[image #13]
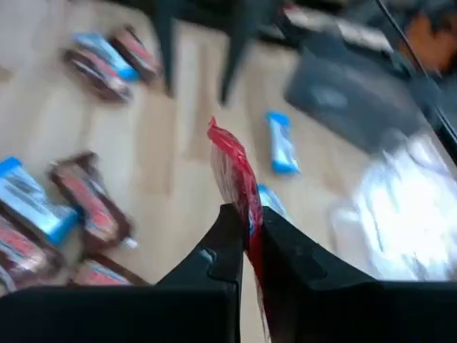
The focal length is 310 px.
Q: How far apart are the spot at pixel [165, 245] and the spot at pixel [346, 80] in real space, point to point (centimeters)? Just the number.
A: 30.2
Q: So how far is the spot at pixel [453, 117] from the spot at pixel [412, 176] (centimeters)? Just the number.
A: 270.5
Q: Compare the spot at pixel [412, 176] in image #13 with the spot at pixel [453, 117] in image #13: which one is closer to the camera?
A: spot at pixel [412, 176] in image #13
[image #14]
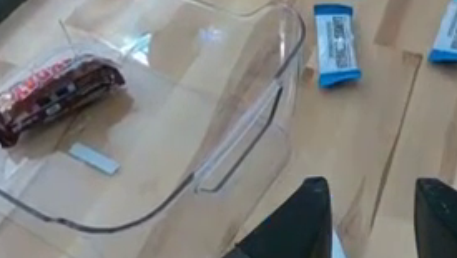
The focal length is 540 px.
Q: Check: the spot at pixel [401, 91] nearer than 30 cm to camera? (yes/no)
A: No.
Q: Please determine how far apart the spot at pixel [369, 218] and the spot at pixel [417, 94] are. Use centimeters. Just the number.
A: 11.6
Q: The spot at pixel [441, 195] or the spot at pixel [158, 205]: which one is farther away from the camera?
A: spot at pixel [158, 205]
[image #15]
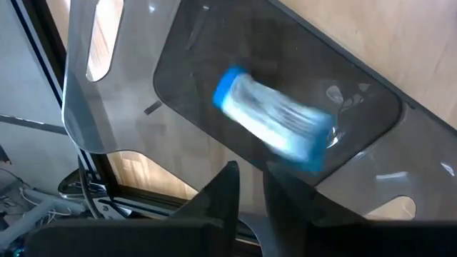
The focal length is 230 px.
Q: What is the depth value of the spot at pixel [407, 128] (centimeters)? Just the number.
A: 16.2
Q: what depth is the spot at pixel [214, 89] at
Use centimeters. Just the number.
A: 19.2
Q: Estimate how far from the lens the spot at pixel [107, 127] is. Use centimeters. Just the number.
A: 25.9
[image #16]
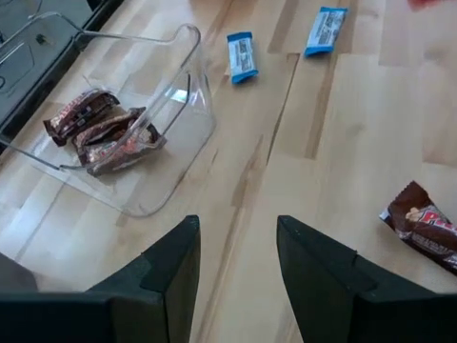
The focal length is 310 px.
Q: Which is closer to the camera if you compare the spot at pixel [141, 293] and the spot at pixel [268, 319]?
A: spot at pixel [141, 293]
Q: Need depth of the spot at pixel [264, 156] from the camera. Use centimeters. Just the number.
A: 31.2
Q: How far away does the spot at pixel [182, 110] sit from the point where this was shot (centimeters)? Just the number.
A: 27.0
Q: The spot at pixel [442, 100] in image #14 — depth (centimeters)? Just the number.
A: 38.8
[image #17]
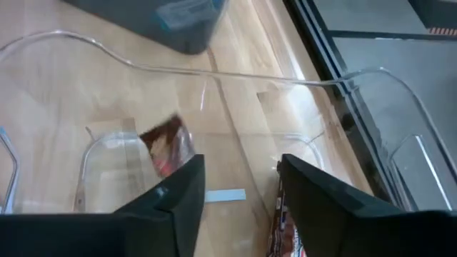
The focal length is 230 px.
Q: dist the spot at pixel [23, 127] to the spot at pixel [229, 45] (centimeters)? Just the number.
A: 22.0
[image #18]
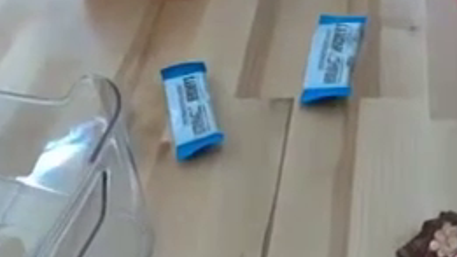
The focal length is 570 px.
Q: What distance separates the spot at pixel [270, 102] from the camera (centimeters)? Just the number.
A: 40.8
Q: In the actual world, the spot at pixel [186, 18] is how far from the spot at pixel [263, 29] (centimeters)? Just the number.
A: 7.1
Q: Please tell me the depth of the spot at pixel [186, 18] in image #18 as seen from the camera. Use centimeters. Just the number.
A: 49.9
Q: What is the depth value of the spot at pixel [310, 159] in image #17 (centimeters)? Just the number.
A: 24.7
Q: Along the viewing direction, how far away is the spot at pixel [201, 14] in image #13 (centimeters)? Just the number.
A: 50.3
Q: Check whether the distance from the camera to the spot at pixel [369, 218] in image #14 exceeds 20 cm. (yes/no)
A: Yes.
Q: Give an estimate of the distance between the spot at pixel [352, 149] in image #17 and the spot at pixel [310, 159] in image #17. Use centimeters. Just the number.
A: 6.0
